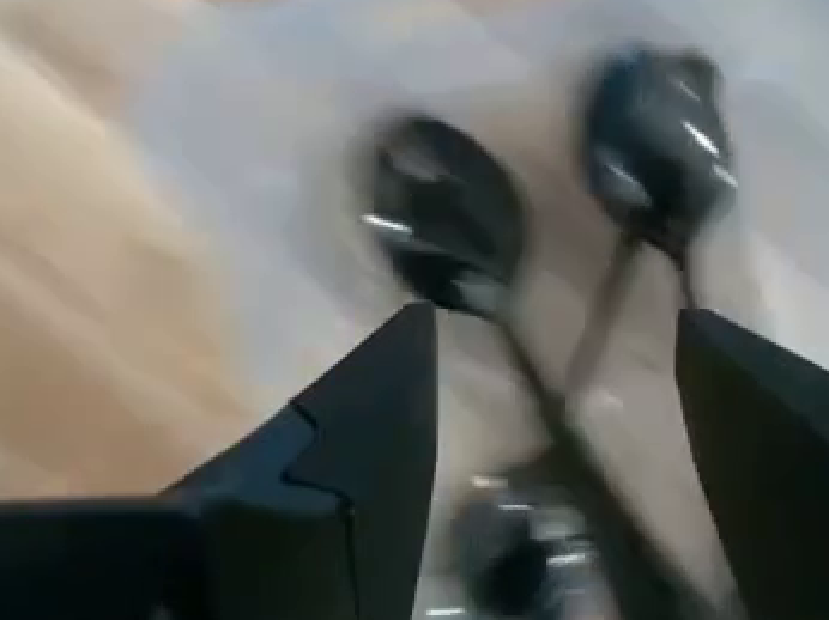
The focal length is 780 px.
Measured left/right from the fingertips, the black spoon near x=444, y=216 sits 26 mm to the left.
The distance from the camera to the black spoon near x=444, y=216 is 200 mm.
